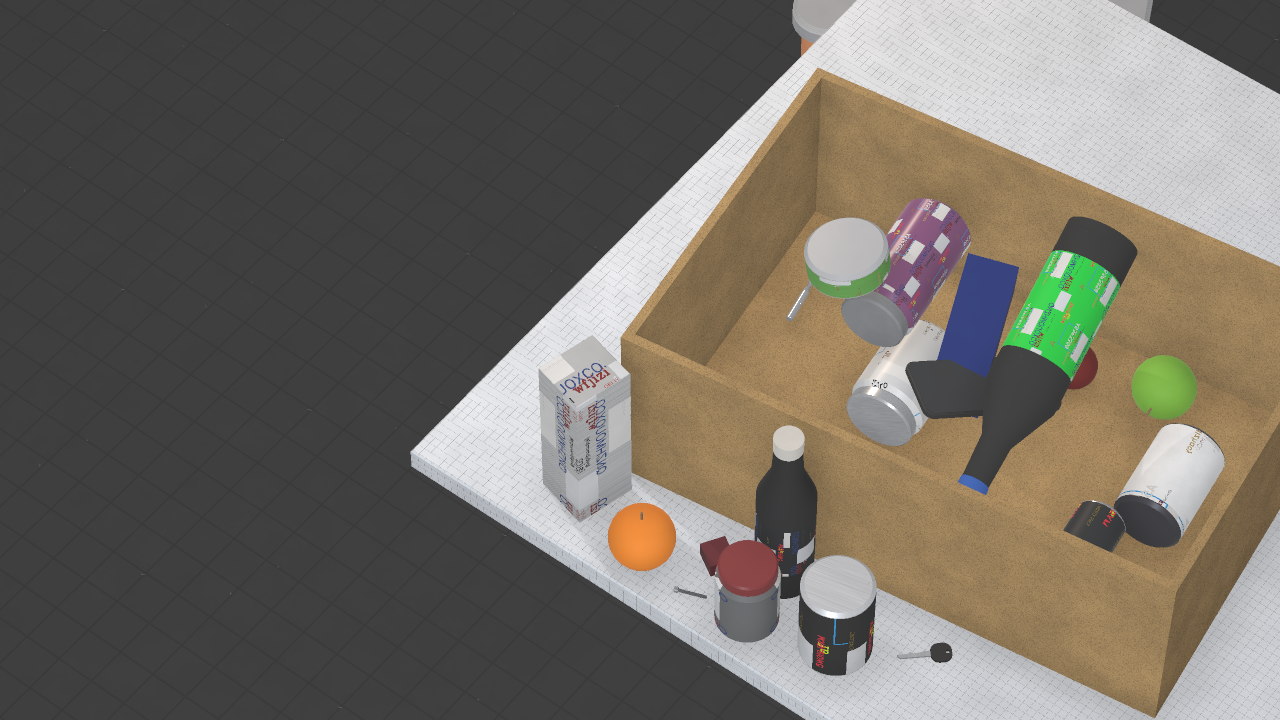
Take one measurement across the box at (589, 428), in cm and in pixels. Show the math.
Actual size ≈ 8.9 cm
Opposite edges: (541, 430), (630, 427)
Size in pixels = √((630 − 541)² + (430 − 427)²) = 89 px
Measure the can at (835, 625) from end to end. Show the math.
Actual size ≈ 12.4 cm
Opposite edges: (832, 675), (840, 555)
Size in pixels = √((840 − 832)² + (675 − 555)²) = 120 px
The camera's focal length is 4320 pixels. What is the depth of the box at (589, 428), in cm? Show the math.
Distance from the camera = focal length × actual size ÷ size in pixels = 4320 × 8.9 ÷ 89 = 432.0 cm
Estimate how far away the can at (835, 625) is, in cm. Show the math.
Distance from the camera = focal length × actual size ÷ size in pixels = 4320 × 12.4 ÷ 120 = 446.4 cm
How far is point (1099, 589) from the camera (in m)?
4.095
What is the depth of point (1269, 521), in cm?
433.0
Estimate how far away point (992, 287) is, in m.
4.312
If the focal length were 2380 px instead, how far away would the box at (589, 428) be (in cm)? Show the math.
Distance from the camera = focal length × actual size ÷ size in pixels = 2380 × 8.9 ÷ 89 = 238.0 cm
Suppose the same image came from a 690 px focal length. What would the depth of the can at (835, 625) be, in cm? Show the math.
Distance from the camera = focal length × actual size ÷ size in pixels = 690 × 12.4 ÷ 120 = 71.3 cm
